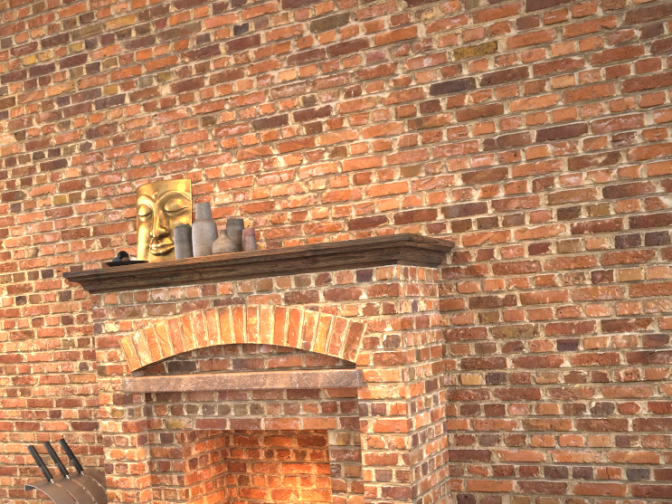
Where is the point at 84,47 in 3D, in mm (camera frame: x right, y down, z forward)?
(-1558, -1253, 5195)

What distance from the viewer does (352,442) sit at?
377cm

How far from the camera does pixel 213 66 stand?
15.6 feet

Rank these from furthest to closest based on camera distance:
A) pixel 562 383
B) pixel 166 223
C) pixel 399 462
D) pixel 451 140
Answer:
1. pixel 166 223
2. pixel 451 140
3. pixel 562 383
4. pixel 399 462

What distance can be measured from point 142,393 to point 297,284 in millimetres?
1168

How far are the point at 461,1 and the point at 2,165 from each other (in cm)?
322

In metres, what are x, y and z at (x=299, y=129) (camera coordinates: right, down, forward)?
(-0.20, -0.66, 4.49)

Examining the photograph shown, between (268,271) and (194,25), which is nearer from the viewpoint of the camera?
(268,271)

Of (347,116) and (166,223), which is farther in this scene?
(166,223)

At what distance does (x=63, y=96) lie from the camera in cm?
526

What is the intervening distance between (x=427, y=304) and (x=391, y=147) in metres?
0.87

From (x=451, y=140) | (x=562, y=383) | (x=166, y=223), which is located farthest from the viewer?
(x=166, y=223)

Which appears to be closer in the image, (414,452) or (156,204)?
(414,452)

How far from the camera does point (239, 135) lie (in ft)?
15.3

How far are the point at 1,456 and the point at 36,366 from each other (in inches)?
28.9

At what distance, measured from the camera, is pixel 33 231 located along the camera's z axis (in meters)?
5.34

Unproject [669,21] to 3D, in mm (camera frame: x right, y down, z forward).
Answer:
(1469, -1005, 3687)

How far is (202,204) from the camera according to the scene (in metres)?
4.49

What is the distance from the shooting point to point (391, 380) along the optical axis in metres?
3.59

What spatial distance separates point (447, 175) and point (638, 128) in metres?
0.91

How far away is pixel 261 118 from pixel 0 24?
2149 millimetres

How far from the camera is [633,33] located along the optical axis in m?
3.75

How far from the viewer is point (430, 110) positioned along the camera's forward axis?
164 inches
